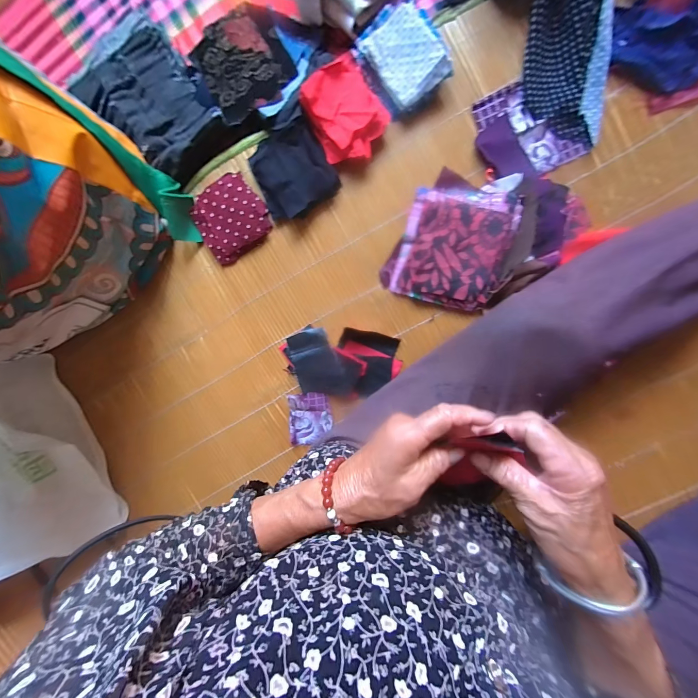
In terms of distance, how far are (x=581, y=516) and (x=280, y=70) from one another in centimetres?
49.3

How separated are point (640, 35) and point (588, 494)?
467 mm

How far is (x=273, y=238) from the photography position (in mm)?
372

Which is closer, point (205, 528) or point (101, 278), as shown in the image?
point (205, 528)

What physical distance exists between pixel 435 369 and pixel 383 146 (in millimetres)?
263

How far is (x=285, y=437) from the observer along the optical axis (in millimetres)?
429

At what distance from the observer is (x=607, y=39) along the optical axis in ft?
1.04

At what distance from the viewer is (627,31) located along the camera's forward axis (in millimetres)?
322

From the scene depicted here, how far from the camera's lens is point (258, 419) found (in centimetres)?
42.3

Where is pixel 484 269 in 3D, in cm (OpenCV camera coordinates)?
(15.2, -8.9, 34.2)

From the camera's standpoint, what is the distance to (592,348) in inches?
10.01

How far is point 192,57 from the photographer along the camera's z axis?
0.37 m

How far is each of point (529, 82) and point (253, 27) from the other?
312 mm

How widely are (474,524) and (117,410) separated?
468mm

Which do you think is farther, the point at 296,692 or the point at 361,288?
the point at 361,288

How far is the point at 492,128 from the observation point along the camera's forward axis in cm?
34.2

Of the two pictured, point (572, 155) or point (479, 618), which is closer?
point (479, 618)

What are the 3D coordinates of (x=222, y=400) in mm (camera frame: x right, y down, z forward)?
(-175, 71, 421)

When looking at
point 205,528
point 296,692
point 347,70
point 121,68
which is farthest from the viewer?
point 121,68

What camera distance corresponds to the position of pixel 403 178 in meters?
0.35

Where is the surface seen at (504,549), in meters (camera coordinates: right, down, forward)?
(0.143, 0.184, 0.278)

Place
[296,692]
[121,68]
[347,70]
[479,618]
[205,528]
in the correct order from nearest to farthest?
[296,692], [479,618], [205,528], [347,70], [121,68]

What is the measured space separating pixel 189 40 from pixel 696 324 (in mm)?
688
